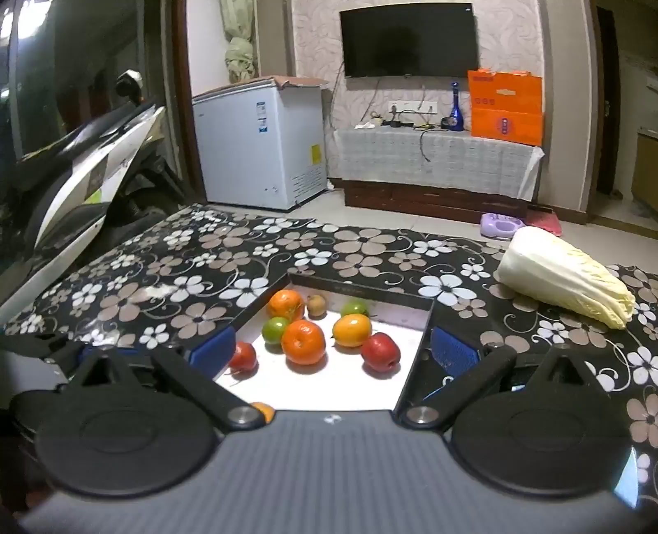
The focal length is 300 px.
Prompt: checking depth order, the spot at (97, 338) or the spot at (276, 90) nearer the camera?
[A] the spot at (276, 90)
[B] the spot at (97, 338)
Response: [B]

Prompt: farther from camera: the spot at (509, 256) than the spot at (510, 20)?
[A] No
[B] Yes
Response: [A]

Prompt: please estimate depth for the spot at (559, 160)
[A] 5 ft
[B] 8 ft
Response: [A]

Prompt: Give the depth of the spot at (487, 137) relative to the camera.
[A] 8 ft
[B] 5 ft
Response: [B]

Prompt: Can you tell how far the spot at (582, 261) is from the camera?
Response: 1 ft

